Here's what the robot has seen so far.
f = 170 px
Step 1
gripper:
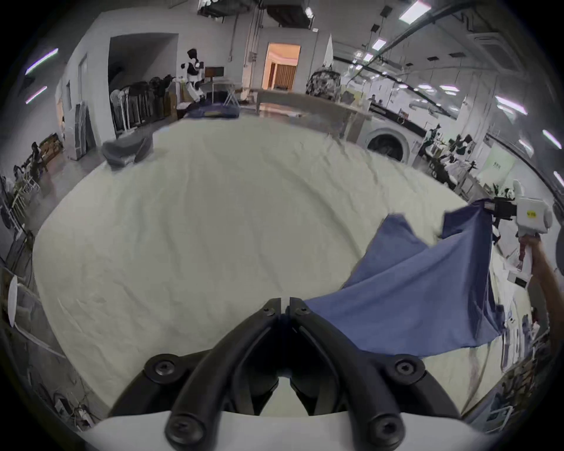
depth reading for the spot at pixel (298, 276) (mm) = 234
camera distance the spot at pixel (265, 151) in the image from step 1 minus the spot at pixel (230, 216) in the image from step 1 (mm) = 193
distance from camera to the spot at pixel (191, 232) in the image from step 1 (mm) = 244
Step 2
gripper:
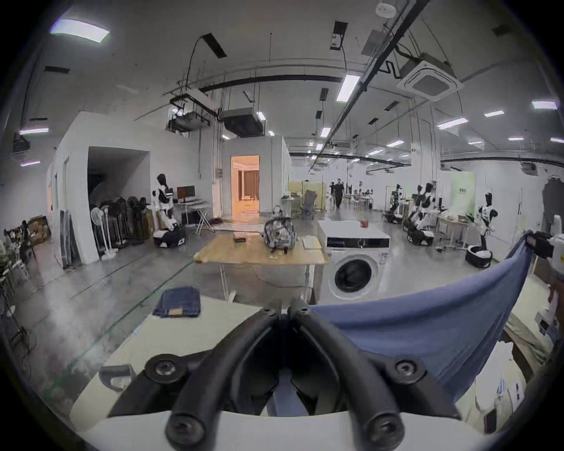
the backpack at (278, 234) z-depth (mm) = 1281
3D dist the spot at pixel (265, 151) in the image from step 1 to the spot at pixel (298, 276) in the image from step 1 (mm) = 389
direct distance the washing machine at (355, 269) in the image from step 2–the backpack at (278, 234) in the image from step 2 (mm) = 755
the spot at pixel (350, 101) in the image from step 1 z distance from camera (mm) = 1055
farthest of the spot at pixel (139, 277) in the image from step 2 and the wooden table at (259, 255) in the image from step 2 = spot at pixel (139, 277) in the image from step 2
